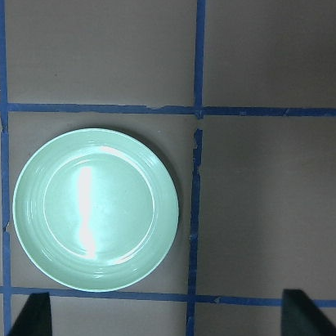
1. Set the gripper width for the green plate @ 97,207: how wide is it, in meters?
About 0.207 meters across.
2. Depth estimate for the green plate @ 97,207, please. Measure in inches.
About 18.9 inches.
